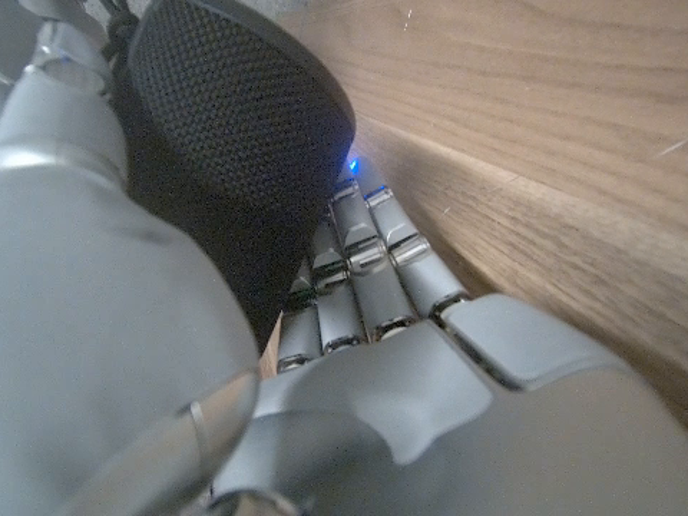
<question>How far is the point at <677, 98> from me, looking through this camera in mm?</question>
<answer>102 mm.</answer>
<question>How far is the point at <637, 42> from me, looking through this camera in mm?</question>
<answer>113 mm.</answer>
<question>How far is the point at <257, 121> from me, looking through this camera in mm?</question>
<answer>83 mm.</answer>
